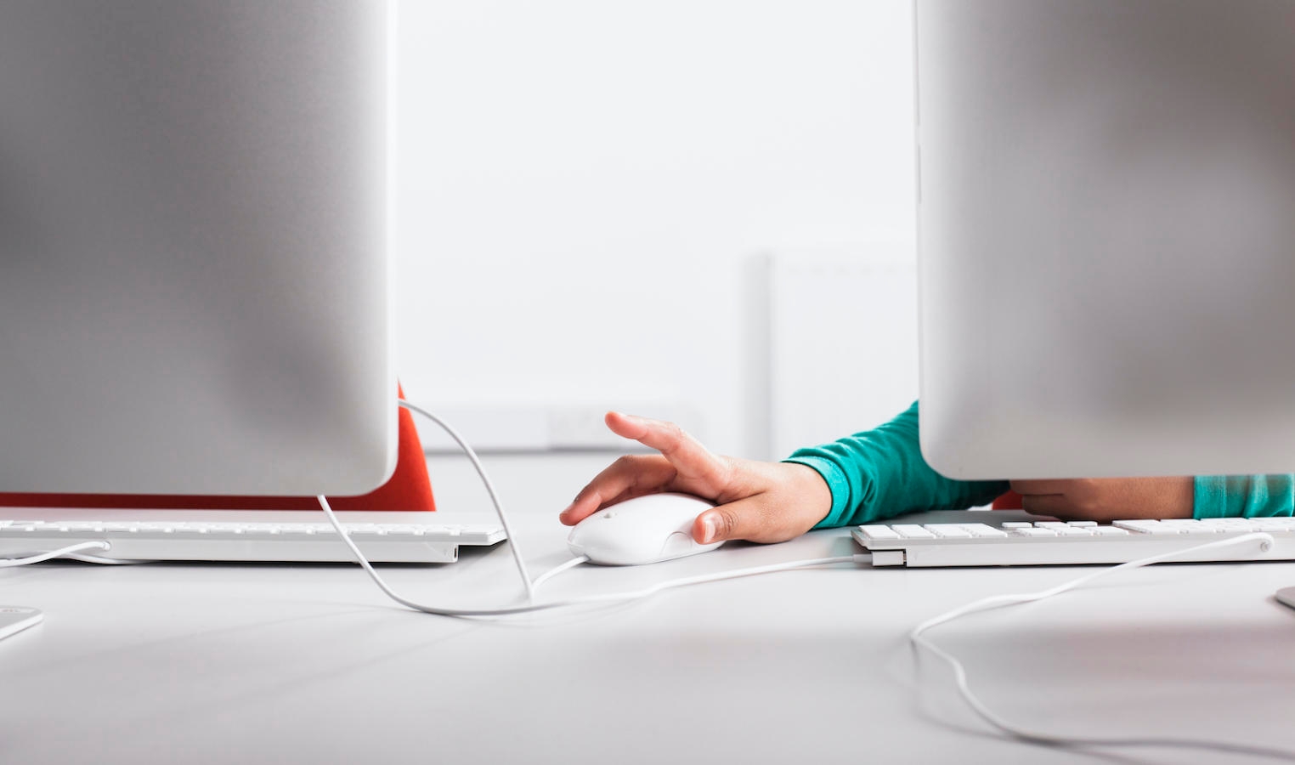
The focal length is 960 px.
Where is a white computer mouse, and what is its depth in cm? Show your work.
Pixel: (641, 531)
Edges: (568, 544), (714, 505)
Size in the image = √((714 − 568)² + (544 − 505)²) = 151 px
Real size ≈ 10.0 cm
Distance from the camera = focal length × real size / size in the image = 960 × 10.0 / 151 = 63.6 cm
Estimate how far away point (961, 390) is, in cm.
44.5
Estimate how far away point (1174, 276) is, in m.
0.438
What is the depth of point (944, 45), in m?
0.446
